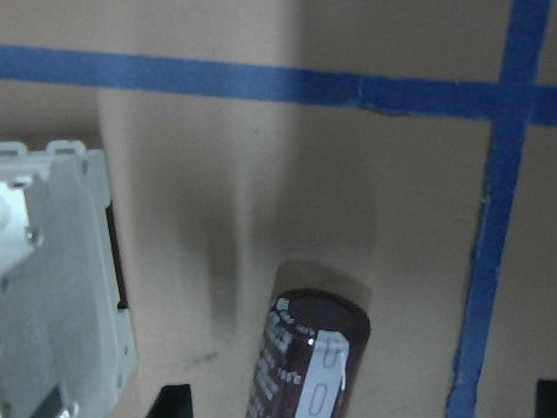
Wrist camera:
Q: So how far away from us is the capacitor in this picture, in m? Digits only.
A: 0.156
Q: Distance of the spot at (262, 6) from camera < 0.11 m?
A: no
